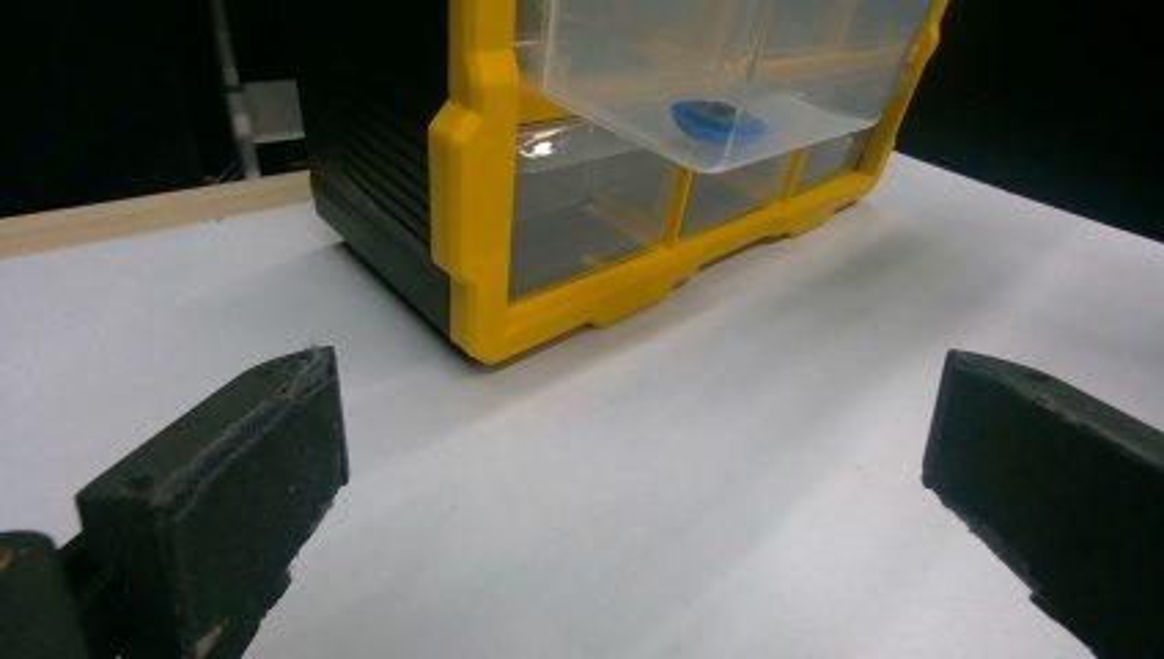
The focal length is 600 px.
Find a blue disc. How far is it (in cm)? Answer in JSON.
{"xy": [709, 119], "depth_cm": 16.2}
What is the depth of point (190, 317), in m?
0.273
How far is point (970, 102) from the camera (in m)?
1.001
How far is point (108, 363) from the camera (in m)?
0.243
